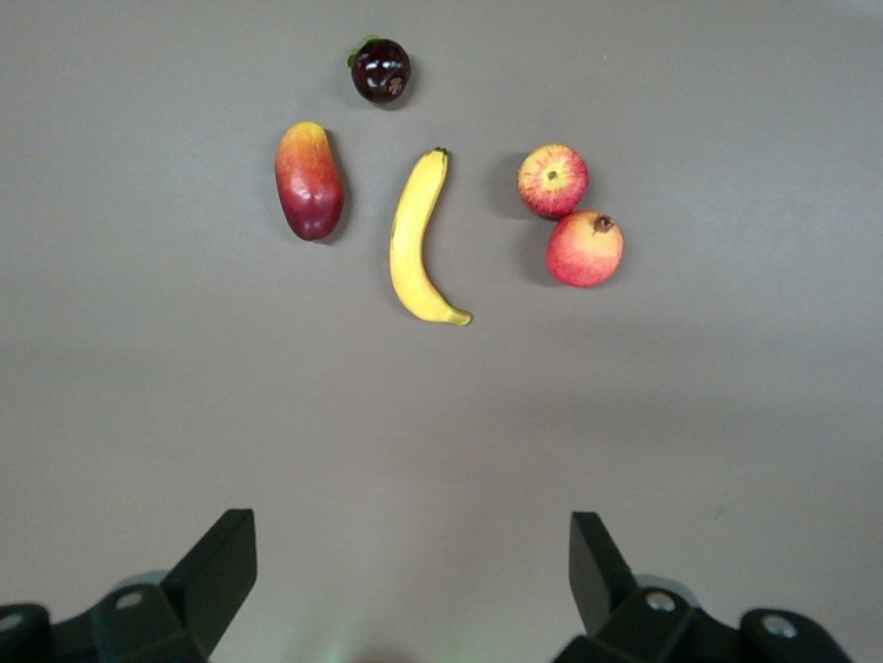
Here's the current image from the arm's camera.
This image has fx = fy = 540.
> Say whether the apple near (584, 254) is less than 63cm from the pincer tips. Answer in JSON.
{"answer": true}
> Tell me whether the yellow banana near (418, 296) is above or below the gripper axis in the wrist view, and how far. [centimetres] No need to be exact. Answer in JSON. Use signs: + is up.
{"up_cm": 7}
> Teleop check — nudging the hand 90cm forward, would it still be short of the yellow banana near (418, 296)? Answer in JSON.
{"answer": false}
